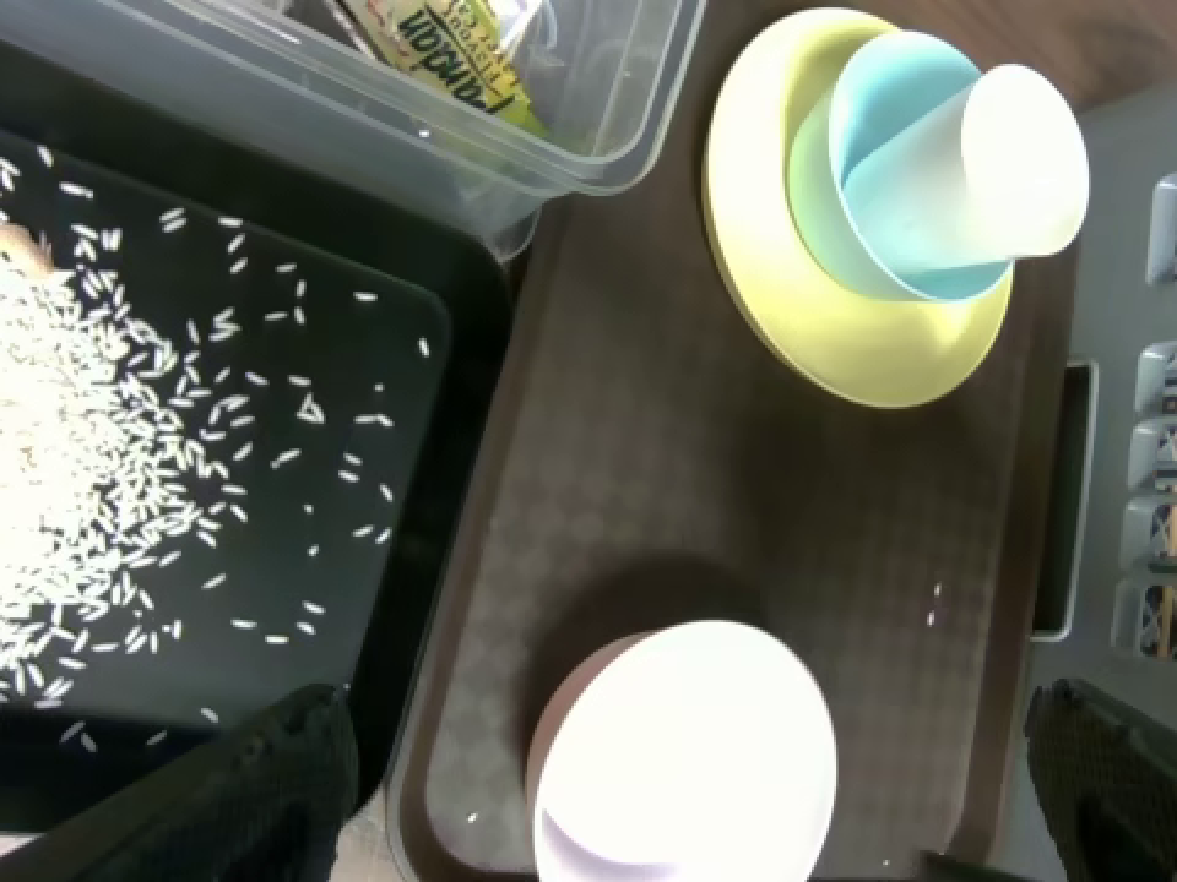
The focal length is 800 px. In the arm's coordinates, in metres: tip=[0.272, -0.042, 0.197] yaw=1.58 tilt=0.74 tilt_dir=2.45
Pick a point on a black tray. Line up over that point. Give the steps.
Black tray: at (3, 782)
Where the gripper would land: (379, 586)
Offset right in the picture ≈ -0.095 m
Offset up in the picture ≈ -0.049 m
Picture right, in the arm's axes = (cos(yaw), sin(yaw)) = (cos(1.58), sin(1.58)) = (-0.009, 1.000)
Picture up, in the arm's axes = (-sin(yaw), cos(yaw)) = (-1.000, -0.009)
Move = offset right × picture right + offset up × picture up = -0.095 × (-0.009, 1.000) + (-0.049) × (-1.000, -0.009) = (0.050, -0.095) m
Target = tip + move = (0.272, -0.042) + (0.050, -0.095) = (0.322, -0.137) m
Length of the move = √(0.050² + (-0.095)²) = 0.107 m
Lined up to begin with (within 0.02 m)? 0.107 ≥ 0.02, so no
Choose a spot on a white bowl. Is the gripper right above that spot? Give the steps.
White bowl: at (685, 733)
Where the gripper would land: (379, 586)
Offset right in the picture ≈ 0.119 m
Offset up in the picture ≈ -0.063 m
Picture right, in the arm's axes = (cos(yaw), sin(yaw)) = (cos(1.58), sin(1.58)) = (-0.009, 1.000)
Picture up, in the arm's axes = (-sin(yaw), cos(yaw)) = (-1.000, -0.009)
Move = offset right × picture right + offset up × picture up = 0.119 × (-0.009, 1.000) + (-0.063) × (-1.000, -0.009) = (0.062, 0.120) m
Target = tip + move = (0.272, -0.042) + (0.062, 0.120) = (0.334, 0.078) m
Length of the move = √(0.062² + 0.120²) = 0.135 m
Lined up (within 0.02 m)? 0.135 ≥ 0.02, so no
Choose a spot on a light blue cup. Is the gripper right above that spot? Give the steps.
Light blue cup: at (908, 72)
Where the gripper would land: (379, 586)
Offset right in the picture ≈ 0.207 m
Offset up in the picture ≈ 0.223 m
Picture right, in the arm's axes = (cos(yaw), sin(yaw)) = (cos(1.58), sin(1.58)) = (-0.009, 1.000)
Picture up, in the arm's axes = (-sin(yaw), cos(yaw)) = (-1.000, -0.009)
Move = offset right × picture right + offset up × picture up = 0.207 × (-0.009, 1.000) + 0.223 × (-1.000, -0.009) = (-0.225, 0.205) m
Target = tip + move = (0.272, -0.042) + (-0.225, 0.205) = (0.047, 0.163) m
Length of the move = √((-0.225)² + 0.205²) = 0.304 m
Lined up (within 0.02 m)? 0.304 ≥ 0.02, so no
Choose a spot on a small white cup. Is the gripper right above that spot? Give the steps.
Small white cup: at (967, 194)
Where the gripper would land: (379, 586)
Offset right in the picture ≈ 0.187 m
Offset up in the picture ≈ 0.146 m
Picture right, in the arm's axes = (cos(yaw), sin(yaw)) = (cos(1.58), sin(1.58)) = (-0.009, 1.000)
Picture up, in the arm's axes = (-sin(yaw), cos(yaw)) = (-1.000, -0.009)
Move = offset right × picture right + offset up × picture up = 0.187 × (-0.009, 1.000) + 0.146 × (-1.000, -0.009) = (-0.148, 0.186) m
Target = tip + move = (0.272, -0.042) + (-0.148, 0.186) = (0.124, 0.144) m
Length of the move = √((-0.148)² + 0.186²) = 0.238 m
Lined up (within 0.02 m)? 0.238 ≥ 0.02, so no
